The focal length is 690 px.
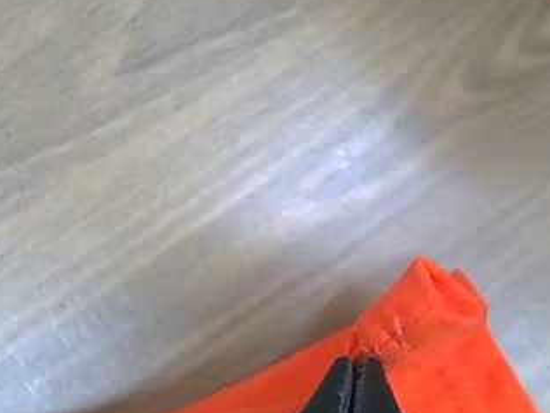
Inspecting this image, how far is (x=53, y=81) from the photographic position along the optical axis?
20.1cm

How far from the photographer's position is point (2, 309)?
0.638ft

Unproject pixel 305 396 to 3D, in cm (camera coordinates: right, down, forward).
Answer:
(0.9, 5.4, 19.3)

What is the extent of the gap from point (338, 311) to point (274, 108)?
61 mm

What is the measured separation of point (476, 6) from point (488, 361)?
10.9 centimetres

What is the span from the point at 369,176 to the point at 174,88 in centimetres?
6.0

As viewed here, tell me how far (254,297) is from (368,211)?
0.136ft

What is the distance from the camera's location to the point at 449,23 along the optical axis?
0.687ft

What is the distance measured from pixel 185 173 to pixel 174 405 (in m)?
0.065

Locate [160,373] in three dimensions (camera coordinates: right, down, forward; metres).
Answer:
(-0.032, 0.047, 0.195)

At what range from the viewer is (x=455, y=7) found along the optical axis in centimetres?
21.0

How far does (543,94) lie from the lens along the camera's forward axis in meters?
0.210

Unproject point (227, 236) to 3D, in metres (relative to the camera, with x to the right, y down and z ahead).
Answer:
(-0.013, 0.009, 0.200)

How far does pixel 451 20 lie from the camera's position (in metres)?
0.210

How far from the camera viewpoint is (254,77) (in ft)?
0.671

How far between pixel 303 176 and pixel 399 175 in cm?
2.9

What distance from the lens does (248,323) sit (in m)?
0.198

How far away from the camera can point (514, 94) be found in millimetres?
209
